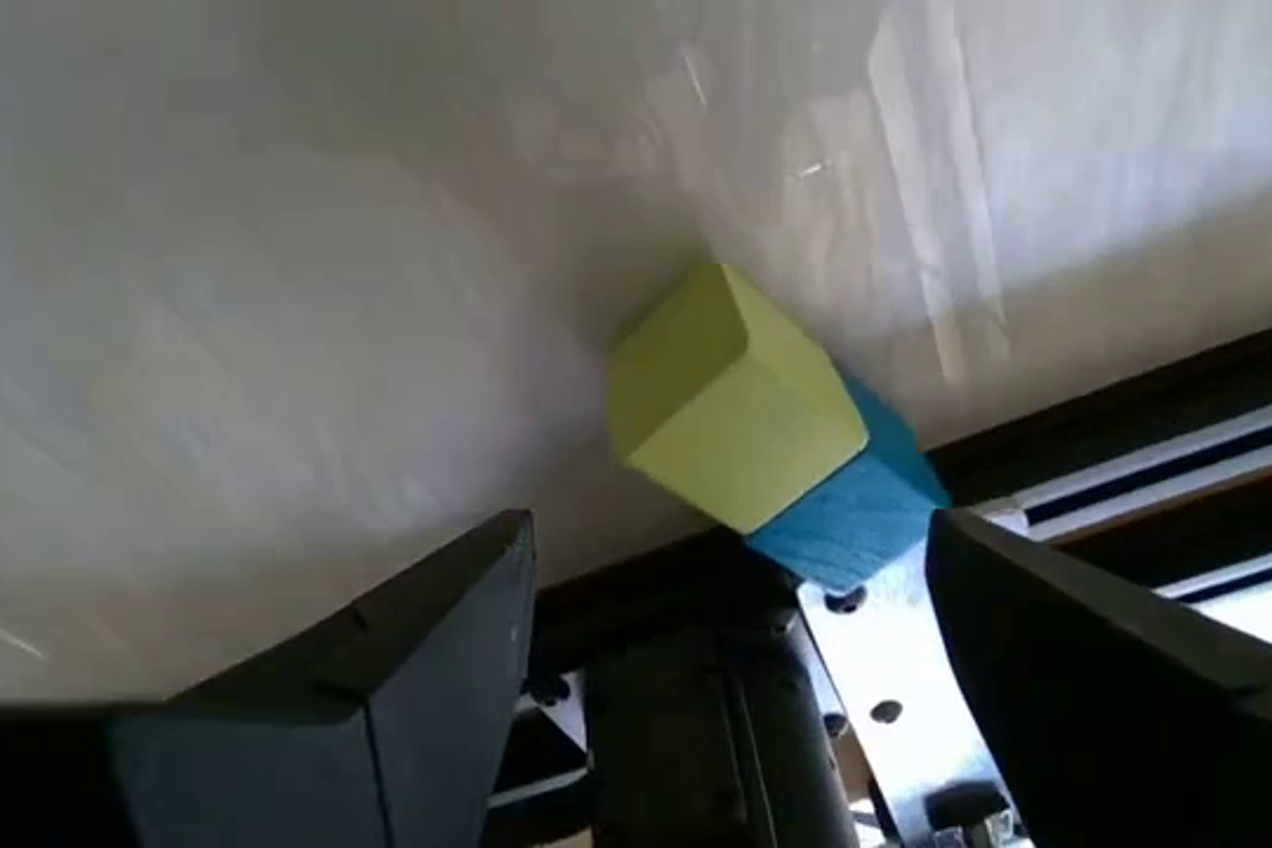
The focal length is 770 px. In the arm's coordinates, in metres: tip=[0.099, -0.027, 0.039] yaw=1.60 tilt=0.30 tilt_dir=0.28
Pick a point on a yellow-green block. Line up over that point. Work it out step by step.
Yellow-green block: pixel (738, 394)
Spot straight below the gripper: (706, 468)
Offset right in the image: about 0.004 m
Offset up in the image: about 0.015 m
Image right, in the arm's axes = (cos(yaw), sin(yaw)) = (cos(1.60), sin(1.60)) = (-0.029, 1.000)
Image up, in the arm's axes = (-sin(yaw), cos(yaw)) = (-1.000, -0.029)
Move = offset right * image right + offset up * image up = 0.004 * (-0.029, 1.000) + 0.015 * (-1.000, -0.029) = (-0.015, 0.004) m
Goal = tip + move = (0.099, -0.027) + (-0.015, 0.004) = (0.084, -0.023) m
Length of the move = sqrt((-0.015)^2 + 0.004^2) = 0.016 m
Already lined up (within 0.02 m)? 0.016 < 0.02, so yes
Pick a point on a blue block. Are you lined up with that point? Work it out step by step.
Blue block: pixel (863, 509)
Spot straight below the gripper: (706, 468)
Offset right in the image: about 0.030 m
Offset up in the image: about -0.015 m
Image right, in the arm's axes = (cos(yaw), sin(yaw)) = (cos(1.60), sin(1.60)) = (-0.029, 1.000)
Image up, in the arm's axes = (-sin(yaw), cos(yaw)) = (-1.000, -0.029)
Move = offset right * image right + offset up * image up = 0.030 * (-0.029, 1.000) + (-0.015) * (-1.000, -0.029) = (0.014, 0.030) m
Goal = tip + move = (0.099, -0.027) + (0.014, 0.030) = (0.113, 0.003) m
Length of the move = sqrt(0.014^2 + 0.030^2) = 0.033 m
Lined up (within 0.02 m)? 0.033 >= 0.02, so no
